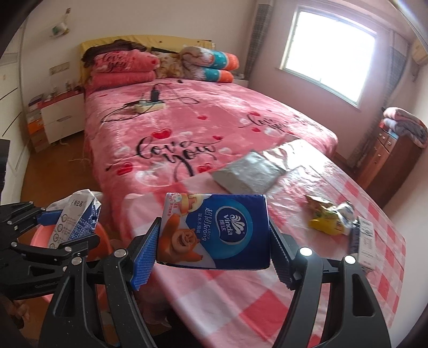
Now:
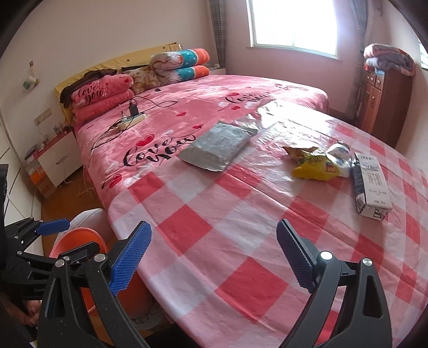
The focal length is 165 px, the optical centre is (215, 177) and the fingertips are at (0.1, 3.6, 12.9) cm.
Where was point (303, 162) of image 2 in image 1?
[320, 216]
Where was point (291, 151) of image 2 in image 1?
[312, 202]
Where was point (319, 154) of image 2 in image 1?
[333, 212]
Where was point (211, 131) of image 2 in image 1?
[246, 159]
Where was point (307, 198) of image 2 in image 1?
[316, 248]
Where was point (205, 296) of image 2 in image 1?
[230, 319]
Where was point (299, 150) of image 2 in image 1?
[318, 204]
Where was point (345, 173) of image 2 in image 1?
[347, 232]
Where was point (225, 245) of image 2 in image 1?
[250, 276]
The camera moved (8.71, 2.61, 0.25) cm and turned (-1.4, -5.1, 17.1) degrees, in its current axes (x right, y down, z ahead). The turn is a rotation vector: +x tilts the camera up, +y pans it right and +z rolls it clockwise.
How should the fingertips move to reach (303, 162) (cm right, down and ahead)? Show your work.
Match in image 1: (320, 216)
Lens distortion: too large to triangulate
Depth by eye ≈ 23.9 cm
Right of the camera ≈ 14.3 cm
Down from the camera ≈ -2.4 cm
From the fingertips = (right, down, depth) - fingertips = (14.3, -2.4, 23.9) - (0.1, 3.6, 12.9) = (14.2, -6.0, 11.0) cm
Would closing now pinch that exact spot? no
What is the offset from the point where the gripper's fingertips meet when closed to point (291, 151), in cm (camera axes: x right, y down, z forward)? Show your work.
Match in image 1: (312, 202)
Lens distortion: too large to triangulate
Depth by eye ≈ 26.3 cm
Right of the camera ≈ 13.3 cm
Down from the camera ≈ -4.5 cm
From the fingertips = (right, down, depth) - fingertips = (13.3, -4.5, 26.3) - (0.1, 3.6, 12.9) = (13.2, -8.1, 13.4) cm
Would closing now pinch that exact spot? no
